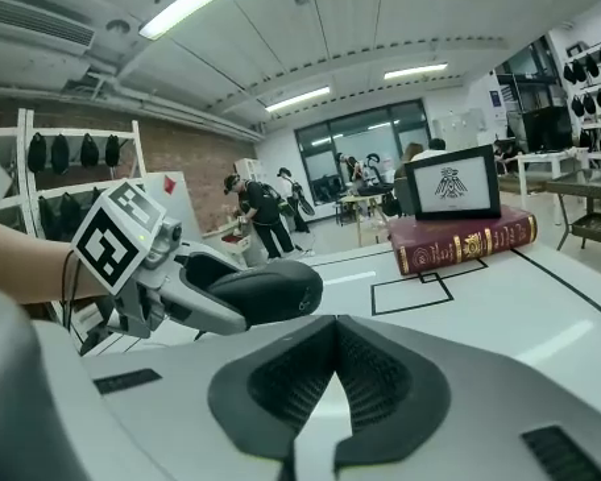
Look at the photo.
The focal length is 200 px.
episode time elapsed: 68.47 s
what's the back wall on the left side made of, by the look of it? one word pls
Brick

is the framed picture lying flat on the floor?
No, it's standing on top of a thick book.

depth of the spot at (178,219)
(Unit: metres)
About 1.95 m

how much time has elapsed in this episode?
68.47 s

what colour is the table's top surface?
White

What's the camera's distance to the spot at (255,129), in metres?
About 4.40 m

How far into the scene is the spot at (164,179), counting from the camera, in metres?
About 1.81 m

